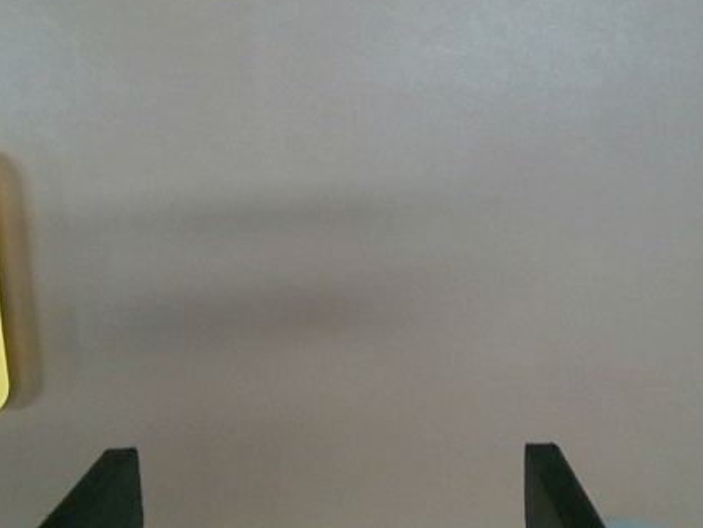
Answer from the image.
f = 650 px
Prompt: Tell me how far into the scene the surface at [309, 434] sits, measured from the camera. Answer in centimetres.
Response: 66.0 centimetres

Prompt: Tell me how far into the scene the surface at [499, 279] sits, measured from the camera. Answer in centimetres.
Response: 60.5 centimetres

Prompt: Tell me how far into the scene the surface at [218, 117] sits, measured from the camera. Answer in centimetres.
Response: 59.7 centimetres

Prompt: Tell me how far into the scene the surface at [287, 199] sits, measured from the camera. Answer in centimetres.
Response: 60.8 centimetres

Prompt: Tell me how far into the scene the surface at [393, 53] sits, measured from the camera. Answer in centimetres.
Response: 56.7 centimetres

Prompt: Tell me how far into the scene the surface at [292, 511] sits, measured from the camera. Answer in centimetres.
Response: 68.2 centimetres

